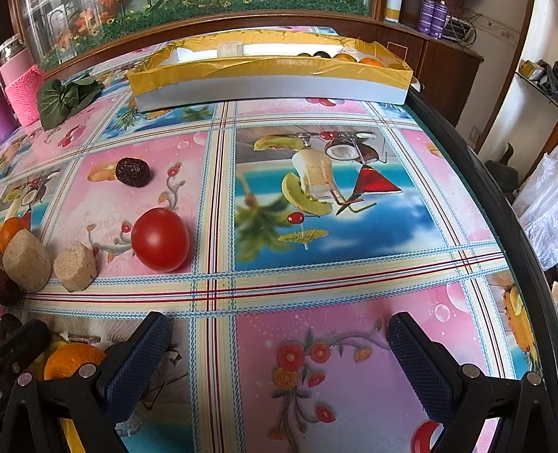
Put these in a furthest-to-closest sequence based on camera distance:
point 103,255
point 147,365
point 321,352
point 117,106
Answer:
point 117,106 → point 103,255 → point 321,352 → point 147,365

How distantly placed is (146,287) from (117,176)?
0.09 m

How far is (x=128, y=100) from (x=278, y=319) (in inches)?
12.54

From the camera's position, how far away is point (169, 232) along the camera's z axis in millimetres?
114

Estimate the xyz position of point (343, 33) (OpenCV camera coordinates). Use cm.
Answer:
(29.8, -90.0, 95.1)

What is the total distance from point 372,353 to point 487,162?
51.16 inches

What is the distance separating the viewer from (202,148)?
0.19m

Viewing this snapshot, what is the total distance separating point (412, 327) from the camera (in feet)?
0.29

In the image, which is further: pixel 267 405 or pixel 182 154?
pixel 182 154

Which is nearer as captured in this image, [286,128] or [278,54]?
[286,128]

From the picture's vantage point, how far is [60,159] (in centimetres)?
19.7

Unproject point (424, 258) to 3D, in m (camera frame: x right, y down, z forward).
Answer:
(0.082, 0.017, 0.131)

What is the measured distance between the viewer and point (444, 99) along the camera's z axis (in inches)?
43.05

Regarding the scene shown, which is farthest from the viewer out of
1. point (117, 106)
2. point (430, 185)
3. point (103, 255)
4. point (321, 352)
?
point (117, 106)

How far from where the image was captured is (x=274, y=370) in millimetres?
99

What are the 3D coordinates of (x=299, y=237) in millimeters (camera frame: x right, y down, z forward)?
(11, 6, 140)

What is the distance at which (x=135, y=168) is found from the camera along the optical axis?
0.511 ft

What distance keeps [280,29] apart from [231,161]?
1.241 ft

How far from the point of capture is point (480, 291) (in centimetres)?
11.6

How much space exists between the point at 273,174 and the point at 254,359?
0.375 feet

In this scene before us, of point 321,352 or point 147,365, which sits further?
point 321,352

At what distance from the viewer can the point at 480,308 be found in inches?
4.32
